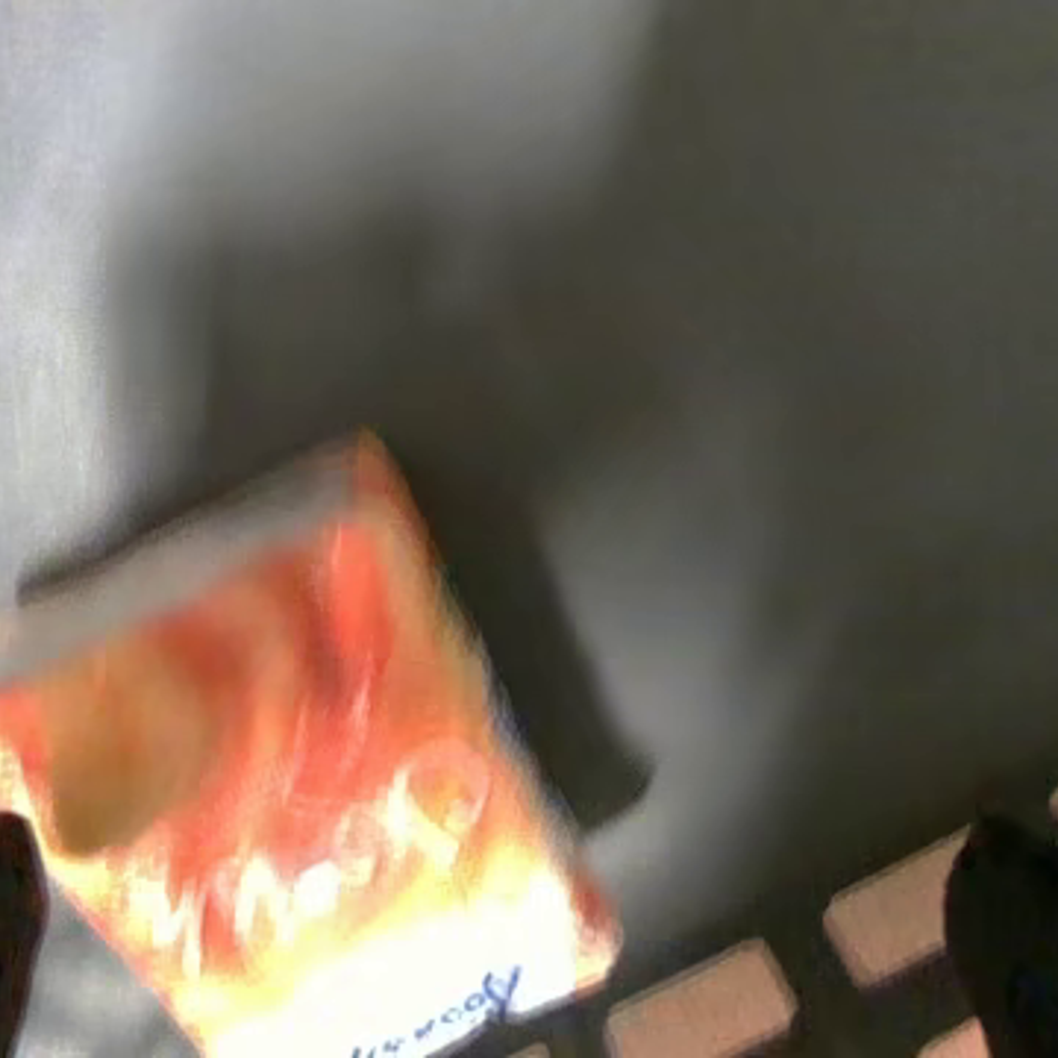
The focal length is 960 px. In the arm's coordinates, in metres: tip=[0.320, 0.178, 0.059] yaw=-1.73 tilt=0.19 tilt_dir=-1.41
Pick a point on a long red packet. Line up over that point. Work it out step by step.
Long red packet: pixel (242, 739)
Going straight down, the gripper lands at: (469, 826)
Gap right in the picture ≈ -0.022 m
Gap up in the picture ≈ 0.012 m
Picture right, in the arm's axes = (cos(yaw), sin(yaw)) = (cos(-1.73), sin(-1.73)) = (-0.159, -0.987)
Picture up, in the arm's axes = (-sin(yaw), cos(yaw)) = (0.987, -0.159)
Move = gap right × picture right + gap up × picture up = -0.022 × (-0.159, -0.987) + 0.012 × (0.987, -0.159) = (0.015, 0.020) m
Target = tip + move = (0.320, 0.178) + (0.015, 0.020) = (0.335, 0.198) m
Length of the move = √(0.015² + 0.020²) = 0.025 m
Lined up to begin with (within 0.02 m)? 0.025 ≥ 0.02, so no
